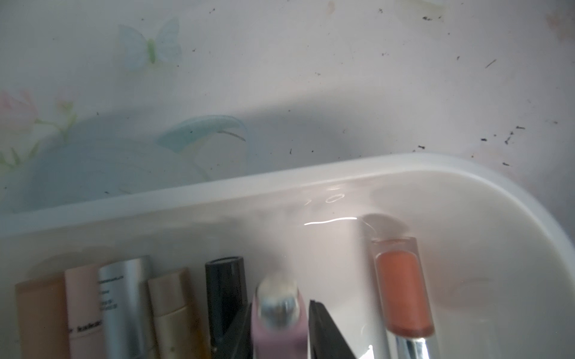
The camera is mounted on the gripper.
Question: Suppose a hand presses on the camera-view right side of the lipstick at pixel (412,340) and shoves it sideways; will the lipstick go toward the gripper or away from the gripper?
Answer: Toward the gripper

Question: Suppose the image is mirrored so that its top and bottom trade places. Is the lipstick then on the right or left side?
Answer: Right

